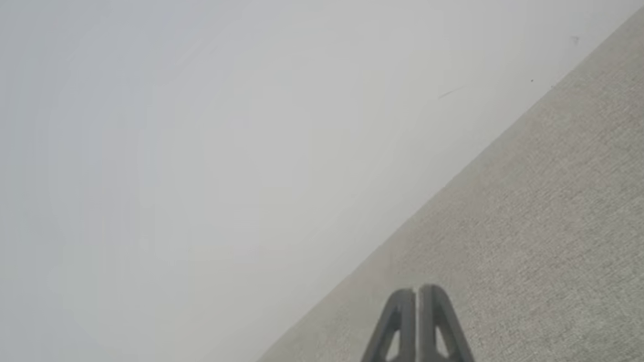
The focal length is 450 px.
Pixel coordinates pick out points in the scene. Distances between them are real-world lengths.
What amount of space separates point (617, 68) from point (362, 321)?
267 mm

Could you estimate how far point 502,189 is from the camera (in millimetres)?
307

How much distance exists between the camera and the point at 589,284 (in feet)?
0.611

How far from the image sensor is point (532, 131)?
326 mm

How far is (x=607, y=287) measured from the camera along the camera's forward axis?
0.584 feet

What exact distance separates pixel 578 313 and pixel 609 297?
0.016m

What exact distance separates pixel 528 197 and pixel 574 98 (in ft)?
0.314

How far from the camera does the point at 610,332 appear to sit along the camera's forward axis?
16.3cm

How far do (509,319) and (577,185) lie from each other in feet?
0.296

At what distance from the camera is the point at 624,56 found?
11.28 inches

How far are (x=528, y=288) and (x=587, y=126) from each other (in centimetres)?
12.4

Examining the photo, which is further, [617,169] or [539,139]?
[539,139]

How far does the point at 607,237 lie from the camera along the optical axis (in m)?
0.195

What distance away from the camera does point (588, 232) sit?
0.682 ft

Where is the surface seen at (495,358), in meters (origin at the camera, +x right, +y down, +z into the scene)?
(0.087, 0.090, 0.208)

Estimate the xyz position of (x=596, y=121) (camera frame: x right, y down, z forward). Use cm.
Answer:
(17.5, -3.9, 26.5)

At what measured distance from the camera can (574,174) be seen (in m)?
0.247

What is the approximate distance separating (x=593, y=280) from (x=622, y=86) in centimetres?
15.1

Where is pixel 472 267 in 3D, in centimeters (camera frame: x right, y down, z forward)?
(9.7, 5.6, 27.5)

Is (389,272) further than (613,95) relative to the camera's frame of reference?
Yes
